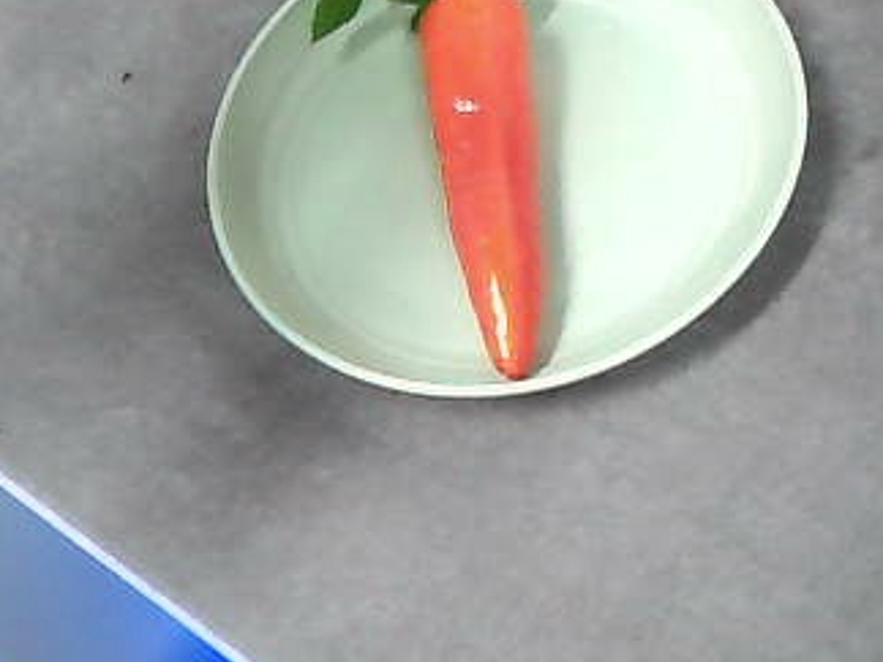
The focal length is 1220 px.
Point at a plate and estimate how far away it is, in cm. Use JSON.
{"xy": [671, 93], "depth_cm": 42.2}
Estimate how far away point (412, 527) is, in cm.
39.0
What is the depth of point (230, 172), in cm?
43.0
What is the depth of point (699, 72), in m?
0.420
